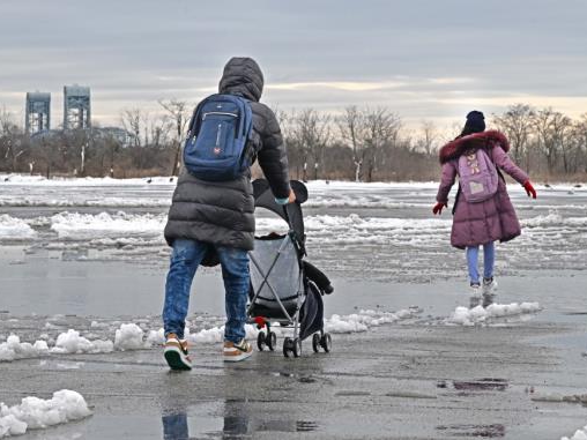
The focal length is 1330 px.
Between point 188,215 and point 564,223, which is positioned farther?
point 564,223

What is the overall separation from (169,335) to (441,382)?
160 cm

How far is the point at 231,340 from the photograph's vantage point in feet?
26.9

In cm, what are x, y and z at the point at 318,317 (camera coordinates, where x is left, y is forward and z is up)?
(-16, 870, -63)

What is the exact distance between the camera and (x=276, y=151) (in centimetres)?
812

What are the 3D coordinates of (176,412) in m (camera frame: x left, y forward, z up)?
(0.56, 6.32, -0.92)

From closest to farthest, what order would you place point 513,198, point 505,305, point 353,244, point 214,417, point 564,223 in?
point 214,417 < point 505,305 < point 353,244 < point 564,223 < point 513,198

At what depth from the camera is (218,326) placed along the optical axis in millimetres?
10059

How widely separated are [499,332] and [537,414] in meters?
3.57

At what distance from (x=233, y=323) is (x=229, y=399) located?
56.8 inches

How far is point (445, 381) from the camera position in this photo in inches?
294

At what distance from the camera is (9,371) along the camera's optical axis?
7.63 m

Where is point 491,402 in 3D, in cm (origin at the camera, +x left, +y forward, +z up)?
(-101, 678, -93)

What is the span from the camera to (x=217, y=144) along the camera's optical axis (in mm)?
7728

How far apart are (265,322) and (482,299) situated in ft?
12.9

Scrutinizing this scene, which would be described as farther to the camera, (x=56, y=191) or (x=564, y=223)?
(x=56, y=191)

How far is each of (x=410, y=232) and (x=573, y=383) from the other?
16449 mm

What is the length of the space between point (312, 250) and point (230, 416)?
12753 millimetres

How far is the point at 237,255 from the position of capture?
8.07m

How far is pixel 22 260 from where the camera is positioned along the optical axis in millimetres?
16649

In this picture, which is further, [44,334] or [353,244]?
[353,244]

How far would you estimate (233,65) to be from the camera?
8146 mm

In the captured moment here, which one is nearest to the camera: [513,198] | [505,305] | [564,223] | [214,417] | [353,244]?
[214,417]
